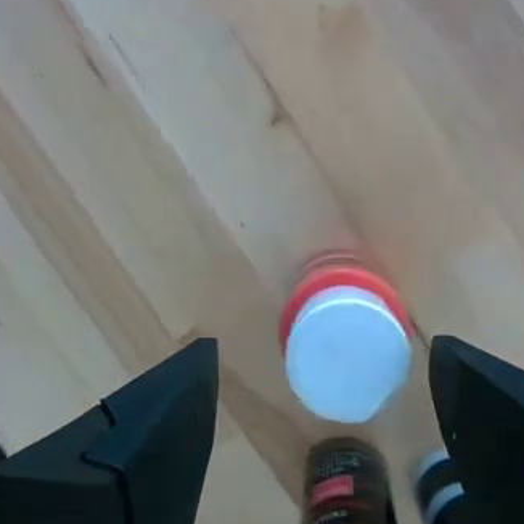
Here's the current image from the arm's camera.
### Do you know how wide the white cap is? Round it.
1 inch

